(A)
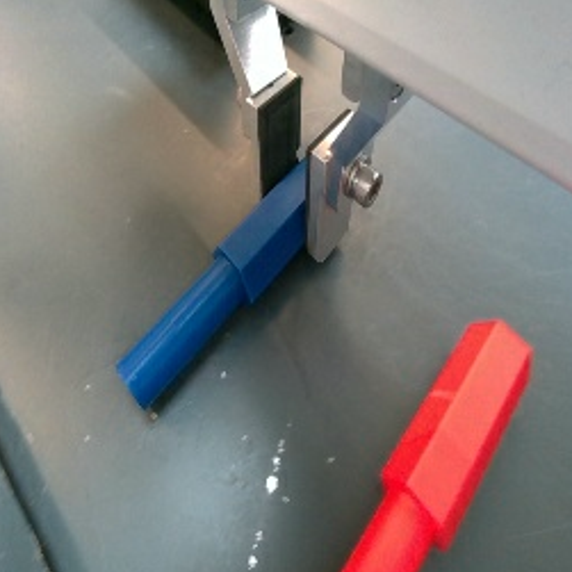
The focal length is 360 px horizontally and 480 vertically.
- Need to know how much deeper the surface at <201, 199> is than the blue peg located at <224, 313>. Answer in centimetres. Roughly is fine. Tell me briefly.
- Looks like 4 cm.
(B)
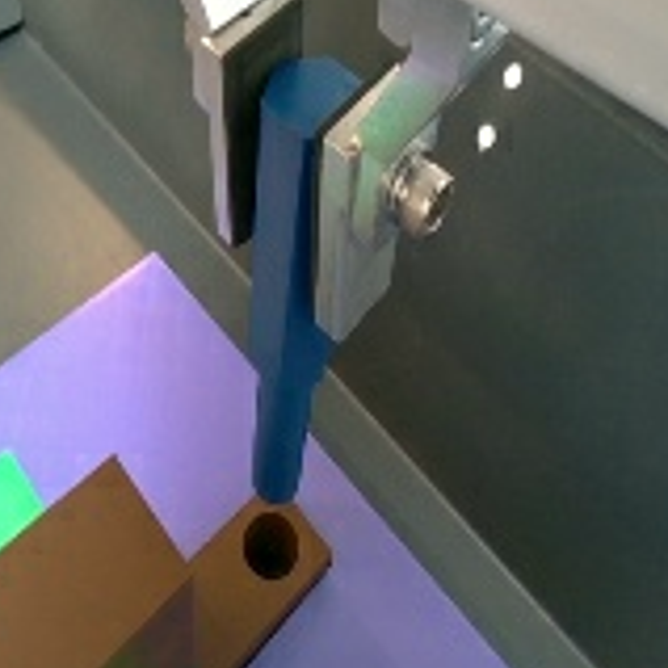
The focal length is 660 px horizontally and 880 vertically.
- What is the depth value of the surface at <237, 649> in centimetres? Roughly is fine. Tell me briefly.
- About 20 cm from the camera.
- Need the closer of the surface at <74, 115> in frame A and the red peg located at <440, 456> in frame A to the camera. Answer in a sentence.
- I'd say the red peg located at <440, 456> in frame A.
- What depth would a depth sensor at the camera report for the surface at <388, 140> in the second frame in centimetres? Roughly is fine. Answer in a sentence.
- I'd say 12 cm.
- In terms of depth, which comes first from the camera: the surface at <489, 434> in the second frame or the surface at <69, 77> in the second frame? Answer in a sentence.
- The surface at <489, 434> in the second frame is closest.
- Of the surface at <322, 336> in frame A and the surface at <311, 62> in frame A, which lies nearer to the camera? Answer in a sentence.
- That's the surface at <322, 336> in frame A.
